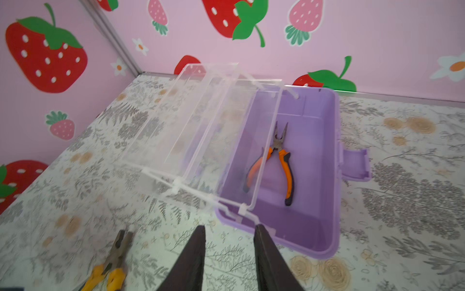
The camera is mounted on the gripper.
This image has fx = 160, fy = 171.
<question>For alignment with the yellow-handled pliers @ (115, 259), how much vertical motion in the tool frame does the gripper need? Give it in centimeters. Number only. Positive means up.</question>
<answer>-20.7</answer>
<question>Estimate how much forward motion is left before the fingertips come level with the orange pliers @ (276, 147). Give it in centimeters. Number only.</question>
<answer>23.2</answer>
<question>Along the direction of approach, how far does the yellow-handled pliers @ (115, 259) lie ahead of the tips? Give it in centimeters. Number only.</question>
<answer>10.5</answer>
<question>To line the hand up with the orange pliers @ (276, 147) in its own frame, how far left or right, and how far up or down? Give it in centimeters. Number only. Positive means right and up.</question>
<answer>(10.0, -7.2)</answer>
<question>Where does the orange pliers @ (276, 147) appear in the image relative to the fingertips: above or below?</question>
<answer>above</answer>
